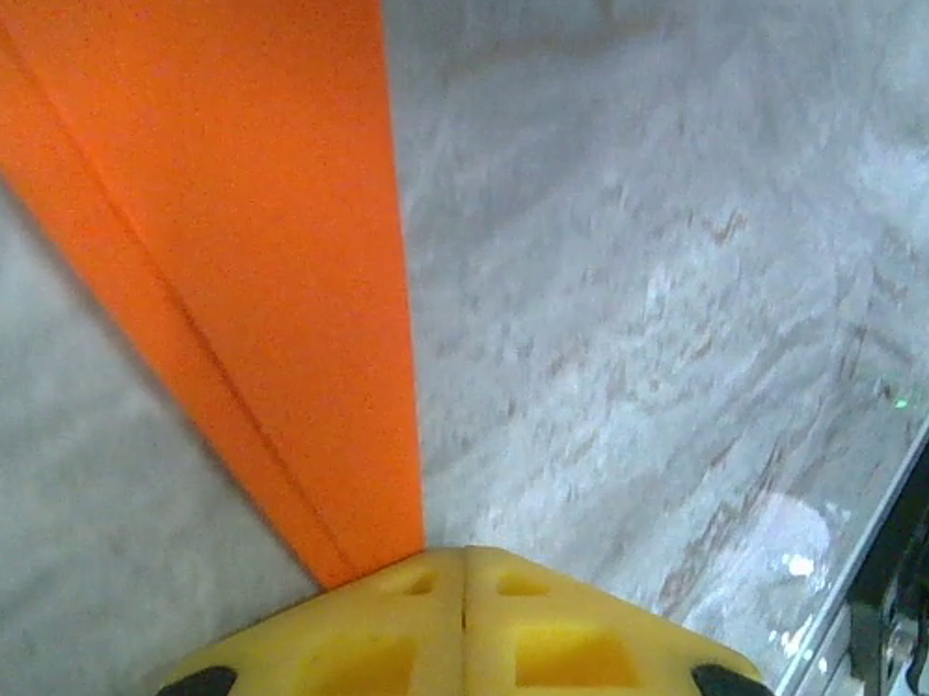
[INFO] the paper at (218, 149) vert. offset from the tool axis, wrist cam: 2 in up
[INFO] the paper at (218, 149) horizontal side vs hand: left
